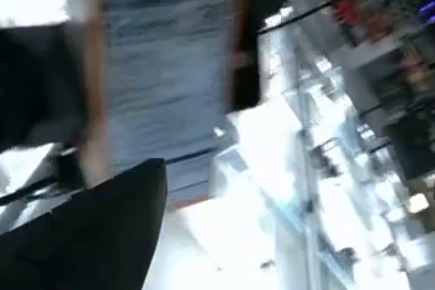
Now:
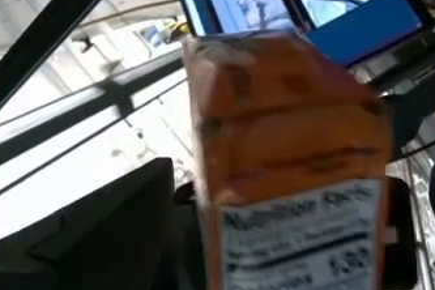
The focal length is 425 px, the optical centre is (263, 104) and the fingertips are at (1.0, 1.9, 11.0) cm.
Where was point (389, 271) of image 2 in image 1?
[241, 89]
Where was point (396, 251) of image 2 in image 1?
[247, 74]
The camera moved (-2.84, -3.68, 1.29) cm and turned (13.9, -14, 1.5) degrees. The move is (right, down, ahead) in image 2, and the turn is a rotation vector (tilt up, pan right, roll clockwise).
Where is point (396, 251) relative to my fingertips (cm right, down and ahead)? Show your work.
In image 1: (247, 74)
Lens distortion: small
Without the rotation = (247, 74) rotated by (-13.9, 14, -1.5) degrees = (354, 178)
Disparity in y = 178 - 251 = -73 px
Pixels from centre = 178 - 104 = 74 px
Depth = (focal length * move down - pixels from centre * move ahead) / disparity = (425 * (-3.68) - 74 * 1.29) / (-73) = (-1564 - 95.46) / (-73) = -1659.46 / (-73) = 22.7 cm
Right of the camera = (x - centre x) * depth / focal length = (396 - 263) * 22.7 / 425 = 7.1 cm
Down from the camera = (y - centre y) * depth / focal length = (251 - 104) * 22.7 / 425 = 7.9 cm
Offset = (right, down, depth) - fingertips = (7.1, 7.9, 22.7) - (1.0, 1.9, 11.0) = (6.1, 6.0, 11.7) cm
Is that point where the fingertips would close? no
